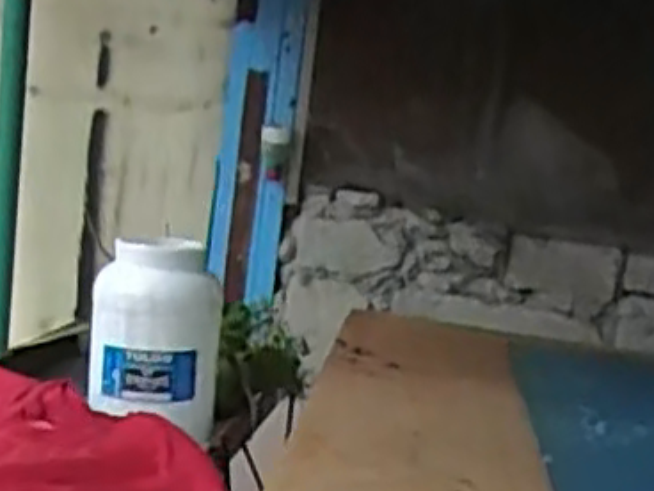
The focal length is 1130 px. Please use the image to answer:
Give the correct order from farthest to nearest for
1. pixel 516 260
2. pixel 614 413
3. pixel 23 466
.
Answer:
pixel 516 260 → pixel 614 413 → pixel 23 466

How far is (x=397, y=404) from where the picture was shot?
129.2 centimetres

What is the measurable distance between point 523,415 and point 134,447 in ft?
1.636

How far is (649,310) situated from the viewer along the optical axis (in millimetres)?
1959

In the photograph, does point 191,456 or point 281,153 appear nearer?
point 191,456

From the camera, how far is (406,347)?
154.9cm

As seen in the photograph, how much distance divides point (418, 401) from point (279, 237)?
78.1 cm

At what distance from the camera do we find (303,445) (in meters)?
1.127

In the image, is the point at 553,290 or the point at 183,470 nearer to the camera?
the point at 183,470

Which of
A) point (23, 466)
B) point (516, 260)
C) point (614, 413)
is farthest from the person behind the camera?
point (516, 260)

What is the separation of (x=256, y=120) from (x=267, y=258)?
335 mm

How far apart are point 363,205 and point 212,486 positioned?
101.7 centimetres

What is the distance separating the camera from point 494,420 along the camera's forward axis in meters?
1.293

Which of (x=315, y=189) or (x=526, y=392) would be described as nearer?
(x=526, y=392)

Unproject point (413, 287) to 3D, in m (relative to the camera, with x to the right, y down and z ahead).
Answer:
(0.149, 0.073, 1.973)

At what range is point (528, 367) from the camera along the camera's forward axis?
61.93 inches

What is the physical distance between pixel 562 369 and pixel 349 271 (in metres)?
0.506

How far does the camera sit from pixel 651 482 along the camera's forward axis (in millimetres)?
1136

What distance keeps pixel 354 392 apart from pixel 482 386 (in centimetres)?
19.6

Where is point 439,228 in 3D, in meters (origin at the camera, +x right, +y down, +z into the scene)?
(0.192, -0.028, 1.947)

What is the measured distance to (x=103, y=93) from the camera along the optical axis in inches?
80.82

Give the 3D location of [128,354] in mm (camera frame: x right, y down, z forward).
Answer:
(-221, 122, 1250)

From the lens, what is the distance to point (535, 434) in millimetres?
1245
